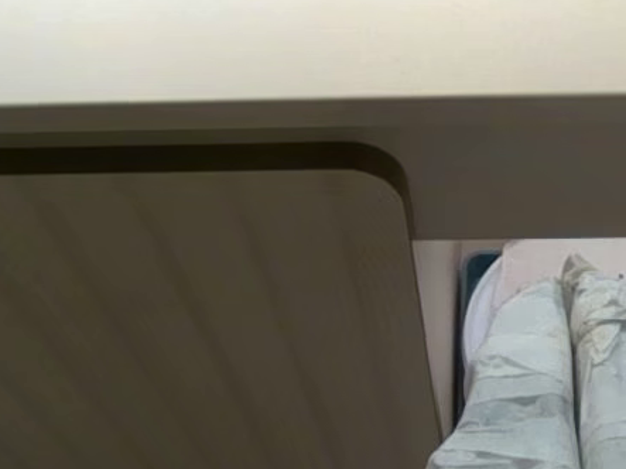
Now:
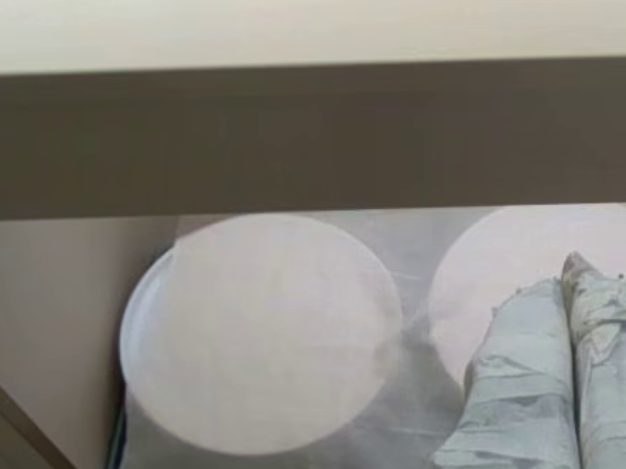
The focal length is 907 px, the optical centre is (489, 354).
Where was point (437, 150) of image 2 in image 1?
out of view
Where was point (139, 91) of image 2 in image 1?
out of view
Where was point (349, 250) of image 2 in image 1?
out of view
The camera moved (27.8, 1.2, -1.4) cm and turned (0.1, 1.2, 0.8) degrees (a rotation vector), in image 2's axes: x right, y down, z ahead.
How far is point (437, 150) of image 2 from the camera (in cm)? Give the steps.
Match in image 1: out of view, so can't triangulate
Depth by eye ≈ 40.3 cm
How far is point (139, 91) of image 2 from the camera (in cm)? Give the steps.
Match in image 1: out of view, so can't triangulate
Depth by eye ≈ 36.0 cm
